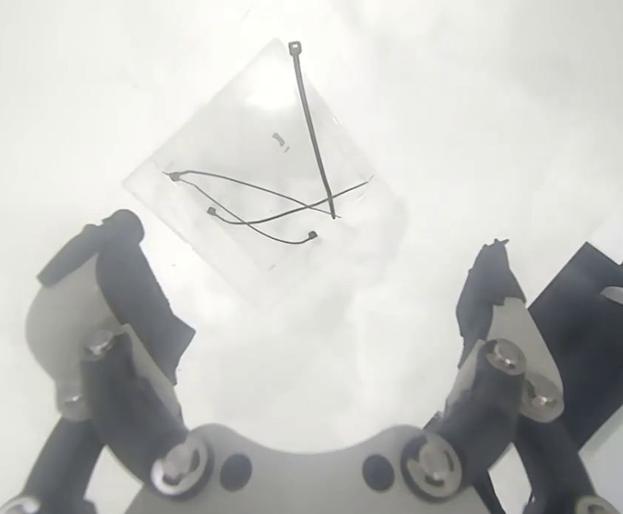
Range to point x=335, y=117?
18.3 cm

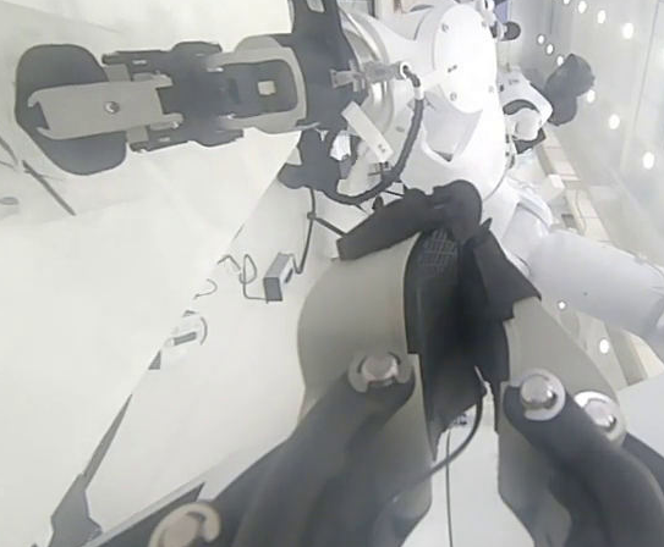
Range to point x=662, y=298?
53.5 cm

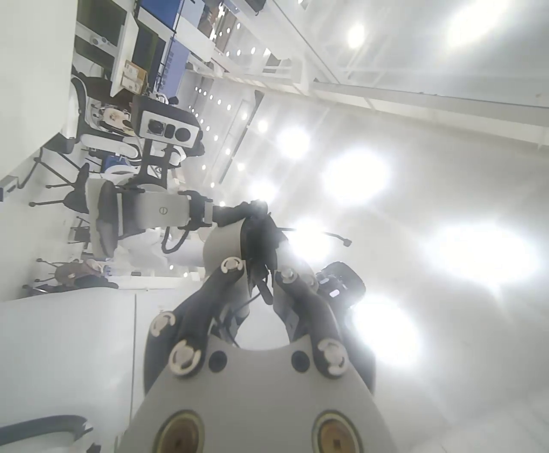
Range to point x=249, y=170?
588.5 cm

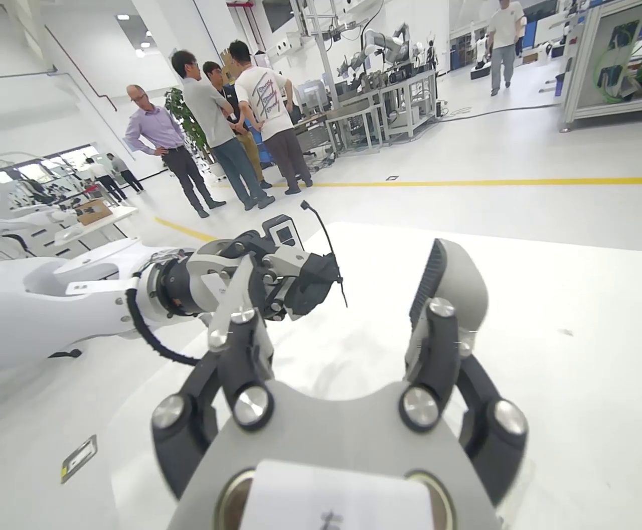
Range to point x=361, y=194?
256.3 cm

